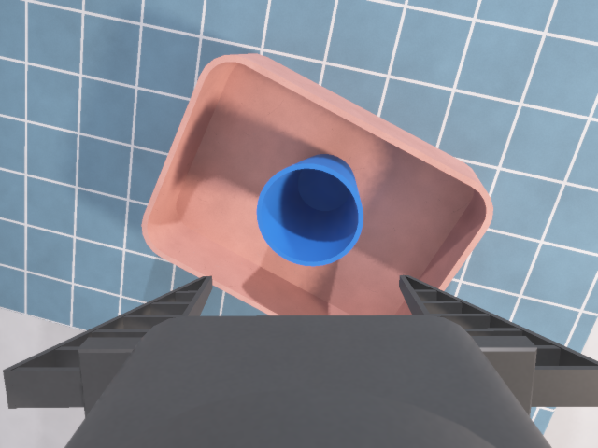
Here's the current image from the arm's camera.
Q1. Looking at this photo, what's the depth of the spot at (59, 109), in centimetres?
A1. Roughly 41.2 centimetres.

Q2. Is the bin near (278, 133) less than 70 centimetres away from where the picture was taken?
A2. Yes.

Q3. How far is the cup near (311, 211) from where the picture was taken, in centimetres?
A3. It's about 39.0 centimetres away.

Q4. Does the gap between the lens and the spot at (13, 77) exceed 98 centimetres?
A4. No.

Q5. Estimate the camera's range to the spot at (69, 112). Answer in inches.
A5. 16.2 inches, roughly.

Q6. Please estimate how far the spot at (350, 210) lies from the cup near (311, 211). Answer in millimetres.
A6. Just about 41 millimetres.

